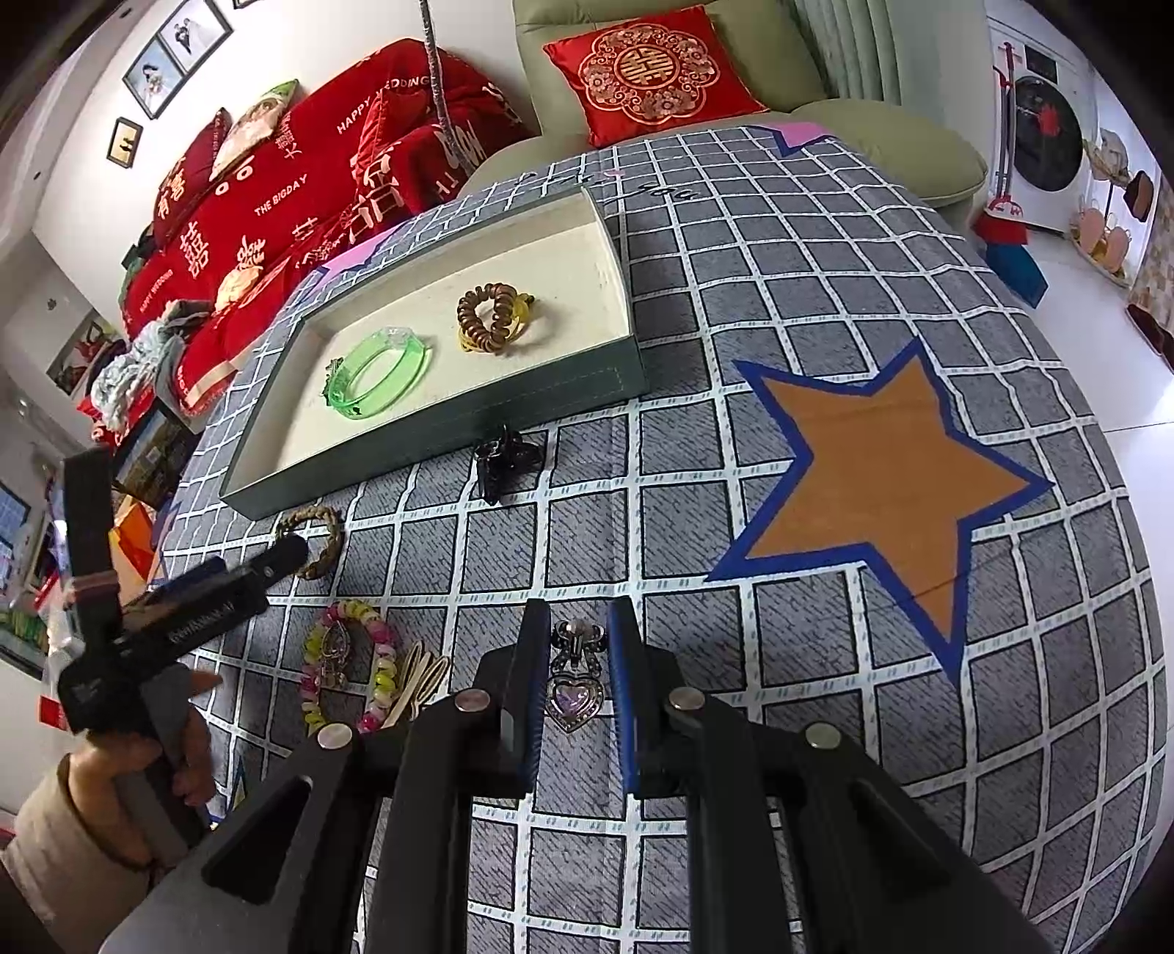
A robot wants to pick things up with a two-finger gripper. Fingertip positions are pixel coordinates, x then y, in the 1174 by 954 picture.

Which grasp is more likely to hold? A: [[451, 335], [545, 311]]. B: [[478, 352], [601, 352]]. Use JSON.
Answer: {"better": "A", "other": "finger_hits_object"}

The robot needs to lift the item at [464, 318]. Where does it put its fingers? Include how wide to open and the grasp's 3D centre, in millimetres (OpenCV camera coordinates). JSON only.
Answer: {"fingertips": [[470, 371], [517, 285]], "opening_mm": 81, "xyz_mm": [-49, -109, 260]}

